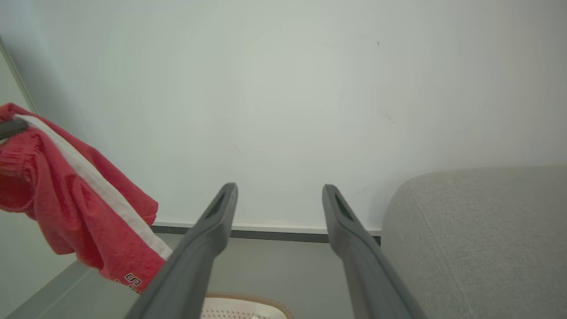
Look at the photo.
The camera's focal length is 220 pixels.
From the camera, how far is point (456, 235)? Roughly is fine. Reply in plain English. Measured from the camera, point (456, 235) is 11 in away.
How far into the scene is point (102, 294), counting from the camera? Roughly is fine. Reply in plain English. The distance between the camera and point (102, 294) comes out to 28 in.
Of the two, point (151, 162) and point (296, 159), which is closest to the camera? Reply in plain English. Between point (151, 162) and point (296, 159), the one closer to the camera is point (296, 159).
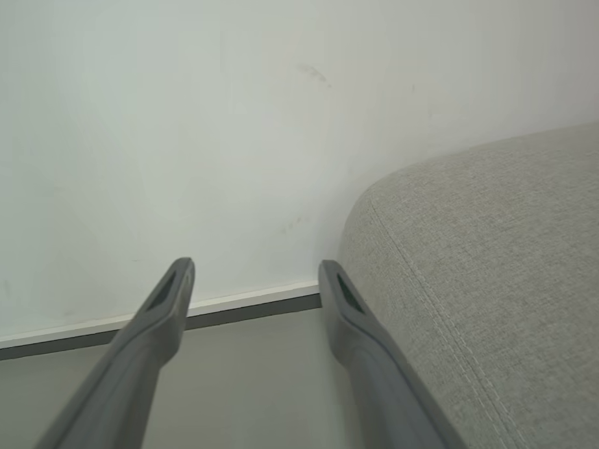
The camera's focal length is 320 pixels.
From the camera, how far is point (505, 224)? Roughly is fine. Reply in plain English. Measured from the camera, point (505, 224) is 9 in away.
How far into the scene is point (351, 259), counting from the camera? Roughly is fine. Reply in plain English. The distance between the camera and point (351, 259) comes out to 13 in.
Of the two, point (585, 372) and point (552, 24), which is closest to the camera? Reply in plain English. Between point (585, 372) and point (552, 24), the one closer to the camera is point (585, 372).
